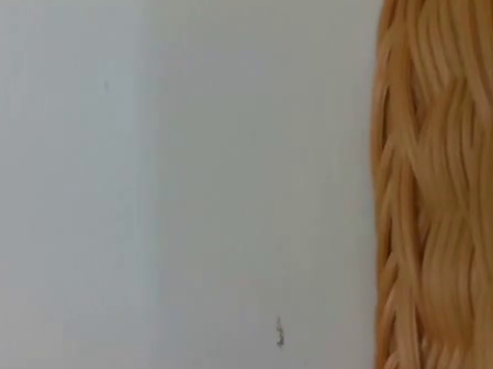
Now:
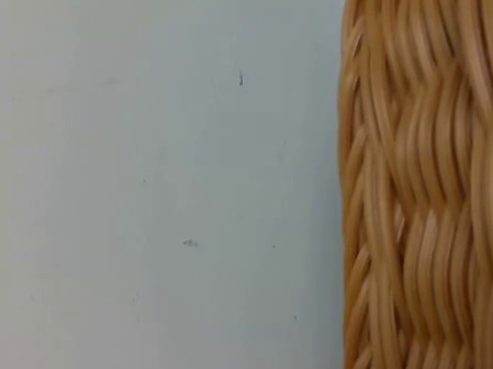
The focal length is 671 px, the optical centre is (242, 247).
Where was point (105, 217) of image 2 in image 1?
out of view
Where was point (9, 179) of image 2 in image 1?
out of view
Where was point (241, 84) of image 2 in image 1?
[273, 328]
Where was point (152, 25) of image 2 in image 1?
[83, 282]
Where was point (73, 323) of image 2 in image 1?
out of view
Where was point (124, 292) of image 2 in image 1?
out of view
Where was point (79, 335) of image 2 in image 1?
out of view
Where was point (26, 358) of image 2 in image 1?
out of view
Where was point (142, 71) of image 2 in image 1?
out of view
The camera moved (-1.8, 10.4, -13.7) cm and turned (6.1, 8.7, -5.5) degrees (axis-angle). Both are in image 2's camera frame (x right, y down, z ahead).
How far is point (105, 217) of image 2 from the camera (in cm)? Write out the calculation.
Same point in image 1: out of view, so can't triangulate
Estimated depth ~ 25.2 cm
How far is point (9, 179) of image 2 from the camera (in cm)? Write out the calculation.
Same point in image 1: out of view, so can't triangulate
Estimated depth ~ 23.3 cm
